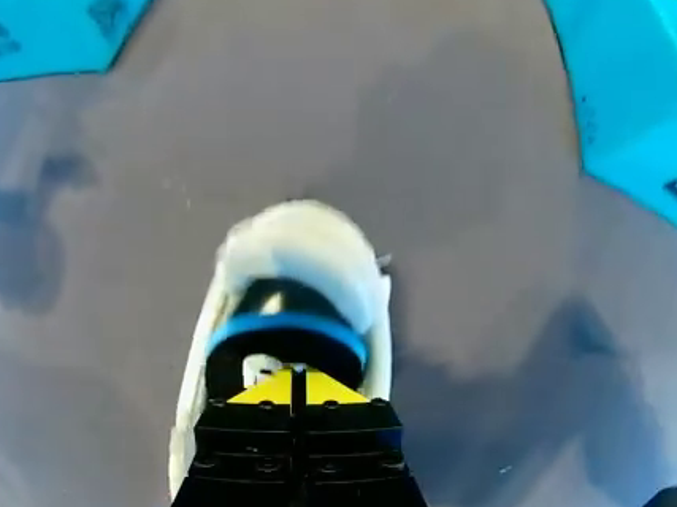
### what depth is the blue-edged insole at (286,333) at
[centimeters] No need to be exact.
About 11 cm from the camera.

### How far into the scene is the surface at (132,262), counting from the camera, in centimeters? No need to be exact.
About 19 cm.

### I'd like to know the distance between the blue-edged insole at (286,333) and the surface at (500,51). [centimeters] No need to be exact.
approx 29 cm

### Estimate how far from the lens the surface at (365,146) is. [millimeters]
Around 207 mm.

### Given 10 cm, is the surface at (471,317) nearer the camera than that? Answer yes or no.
No.

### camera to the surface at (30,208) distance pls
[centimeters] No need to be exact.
Looks like 18 cm.

